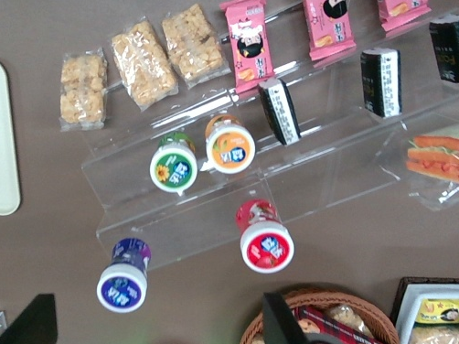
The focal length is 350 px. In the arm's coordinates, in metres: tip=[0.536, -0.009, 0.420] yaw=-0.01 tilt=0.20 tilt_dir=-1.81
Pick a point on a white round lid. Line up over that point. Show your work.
White round lid: at (174, 160)
Spot straight below the gripper: (187, 148)
Offset right in the image ≈ -0.016 m
Offset up in the image ≈ -0.012 m
Image right, in the arm's axes = (cos(yaw), sin(yaw)) = (cos(-0.01), sin(-0.01)) = (1.000, -0.010)
Image up, in the arm's axes = (-sin(yaw), cos(yaw)) = (0.010, 1.000)
Move = offset right × image right + offset up × image up = -0.016 × (1.000, -0.010) + (-0.012) × (0.010, 1.000) = (-0.016, -0.012) m
New position = tip + move = (0.536, -0.009) + (-0.016, -0.012) = (0.520, -0.021) m
Distance to move = √((-0.016)² + (-0.012)²) = 0.02000 m
Lined up before moving (within 0.02 m)? 0.02000 ≥ 0.02, so no
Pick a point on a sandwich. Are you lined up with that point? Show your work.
Sandwich: at (440, 154)
Spot straight below the gripper: (187, 148)
Offset right in the image ≈ 0.272 m
Offset up in the image ≈ -0.005 m
Image right, in the arm's axes = (cos(yaw), sin(yaw)) = (cos(-0.01), sin(-0.01)) = (1.000, -0.010)
Image up, in the arm's axes = (-sin(yaw), cos(yaw)) = (0.010, 1.000)
Move = offset right × image right + offset up × image up = 0.272 × (1.000, -0.010) + (-0.005) × (0.010, 1.000) = (0.272, -0.008) m
New position = tip + move = (0.536, -0.009) + (0.272, -0.008) = (0.808, -0.017) m
Distance to move = √(0.272² + (-0.008)²) = 0.272 m
Lined up (within 0.02 m)? 0.272 ≥ 0.02, so no
